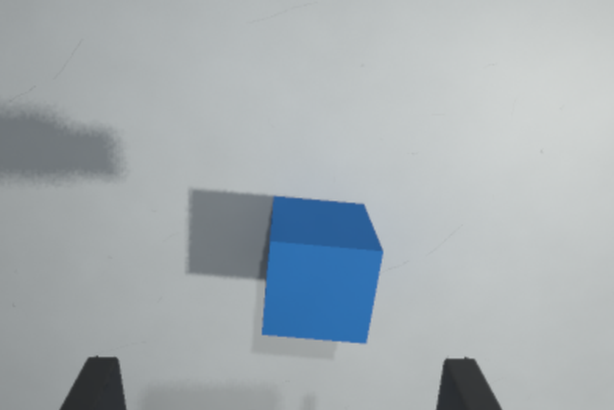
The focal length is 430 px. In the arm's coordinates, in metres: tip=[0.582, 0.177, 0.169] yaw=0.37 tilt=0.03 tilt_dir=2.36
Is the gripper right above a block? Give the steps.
Block: at (321, 270)
Going straight down, the gripper lands at: (284, 181)
Error right in the picture ≈ 0.013 m
Error up in the picture ≈ -0.018 m
Picture right, in the arm's axes = (cos(yaw), sin(yaw)) = (cos(0.37), sin(0.37)) = (0.932, 0.362)
Picture up, in the arm's axes = (-sin(yaw), cos(yaw)) = (-0.362, 0.932)
Move = error right × picture right + error up × picture up = 0.013 × (0.932, 0.362) + (-0.018) × (-0.362, 0.932) = (0.019, -0.012) m
Target = tip + move = (0.582, 0.177) + (0.019, -0.012) = (0.601, 0.165) m
Length of the move = √(0.019² + (-0.012)²) = 0.022 m
Lined up (within 0.02 m)? 0.022 ≥ 0.02, so no
